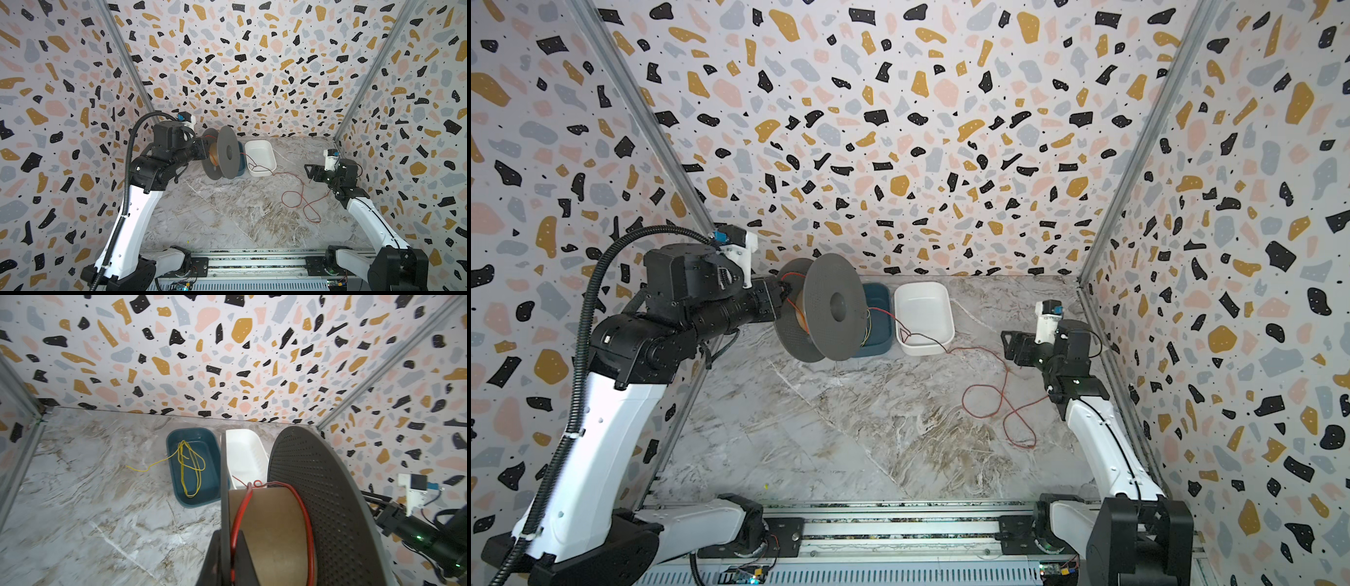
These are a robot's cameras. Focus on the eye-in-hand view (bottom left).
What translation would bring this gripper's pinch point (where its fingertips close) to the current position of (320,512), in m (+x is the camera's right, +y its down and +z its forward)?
(0.061, -0.011, 0.015)

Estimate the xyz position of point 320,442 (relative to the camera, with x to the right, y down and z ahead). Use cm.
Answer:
(6.0, -0.4, 11.0)

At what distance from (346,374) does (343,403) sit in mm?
177

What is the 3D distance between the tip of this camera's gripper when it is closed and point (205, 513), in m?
0.431

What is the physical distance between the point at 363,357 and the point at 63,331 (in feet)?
3.035

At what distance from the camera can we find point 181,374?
20.75 inches

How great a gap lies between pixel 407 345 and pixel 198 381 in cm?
77.2

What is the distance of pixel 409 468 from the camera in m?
0.620

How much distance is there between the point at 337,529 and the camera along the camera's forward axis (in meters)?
0.094

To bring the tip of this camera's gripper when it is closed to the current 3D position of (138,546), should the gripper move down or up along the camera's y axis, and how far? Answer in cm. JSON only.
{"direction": "down", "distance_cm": 17.8}

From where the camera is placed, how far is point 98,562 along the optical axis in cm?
37.2

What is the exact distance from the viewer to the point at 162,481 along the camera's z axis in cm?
50.5

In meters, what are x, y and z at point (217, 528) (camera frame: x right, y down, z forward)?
(-0.039, 0.220, 0.487)

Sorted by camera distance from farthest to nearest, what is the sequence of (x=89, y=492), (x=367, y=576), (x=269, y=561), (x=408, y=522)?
(x=89, y=492), (x=408, y=522), (x=269, y=561), (x=367, y=576)

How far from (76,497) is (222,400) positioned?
52.4 centimetres

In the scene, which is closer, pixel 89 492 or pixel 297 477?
pixel 297 477

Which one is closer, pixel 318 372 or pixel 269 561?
pixel 269 561

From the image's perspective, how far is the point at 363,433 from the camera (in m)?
0.753

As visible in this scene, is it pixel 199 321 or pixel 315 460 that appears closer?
pixel 315 460

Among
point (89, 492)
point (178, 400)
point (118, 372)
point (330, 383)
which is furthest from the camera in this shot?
point (330, 383)

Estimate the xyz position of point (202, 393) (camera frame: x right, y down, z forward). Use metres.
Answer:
(-0.103, -0.192, 0.608)

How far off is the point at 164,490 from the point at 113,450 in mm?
195

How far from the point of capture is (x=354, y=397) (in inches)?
30.36

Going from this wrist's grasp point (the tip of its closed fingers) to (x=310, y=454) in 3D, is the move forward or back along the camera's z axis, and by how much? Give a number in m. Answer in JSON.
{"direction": "forward", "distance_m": 0.027}

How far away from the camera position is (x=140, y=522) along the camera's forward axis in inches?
17.08

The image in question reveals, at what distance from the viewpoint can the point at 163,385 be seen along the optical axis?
549 millimetres

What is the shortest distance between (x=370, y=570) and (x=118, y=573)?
488 millimetres
